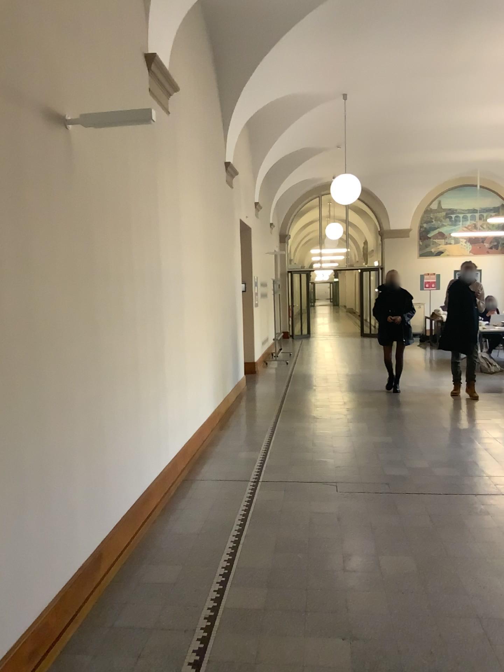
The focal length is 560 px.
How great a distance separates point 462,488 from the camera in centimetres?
417

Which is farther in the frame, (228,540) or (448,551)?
(228,540)

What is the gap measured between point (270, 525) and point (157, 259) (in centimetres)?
206

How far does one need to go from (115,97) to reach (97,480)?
7.33 ft

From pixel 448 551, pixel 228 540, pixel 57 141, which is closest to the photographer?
pixel 57 141

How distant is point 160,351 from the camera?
4.25 meters

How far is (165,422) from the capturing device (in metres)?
4.41

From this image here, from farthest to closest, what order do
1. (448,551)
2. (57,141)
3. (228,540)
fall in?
1. (228,540)
2. (448,551)
3. (57,141)

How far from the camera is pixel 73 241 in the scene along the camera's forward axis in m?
2.74

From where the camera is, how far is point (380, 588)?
2850mm

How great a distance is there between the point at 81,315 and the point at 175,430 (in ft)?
7.17

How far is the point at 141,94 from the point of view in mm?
3816

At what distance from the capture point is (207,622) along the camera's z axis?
2.60 meters

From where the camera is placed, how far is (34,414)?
91.8 inches

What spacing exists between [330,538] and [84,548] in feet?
4.87

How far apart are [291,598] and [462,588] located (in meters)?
0.87

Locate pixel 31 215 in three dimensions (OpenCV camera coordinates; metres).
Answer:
(-0.91, -0.47, 2.33)

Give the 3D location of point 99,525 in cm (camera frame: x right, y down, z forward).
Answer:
(-81, 105, 300)

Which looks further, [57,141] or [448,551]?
[448,551]

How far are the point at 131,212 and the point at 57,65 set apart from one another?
1.10 m

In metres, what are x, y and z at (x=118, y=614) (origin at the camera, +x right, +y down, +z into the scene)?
(-0.64, 1.37, 2.68)

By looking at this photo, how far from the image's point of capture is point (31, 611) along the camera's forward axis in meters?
2.29
